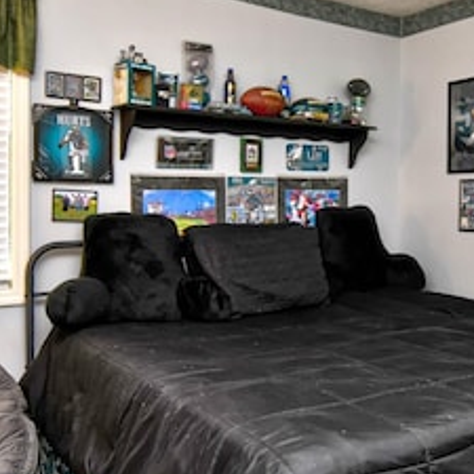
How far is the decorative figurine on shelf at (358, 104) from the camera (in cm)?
396.7
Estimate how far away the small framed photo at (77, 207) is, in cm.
307.8
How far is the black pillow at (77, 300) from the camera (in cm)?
262.7
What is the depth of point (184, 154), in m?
3.422
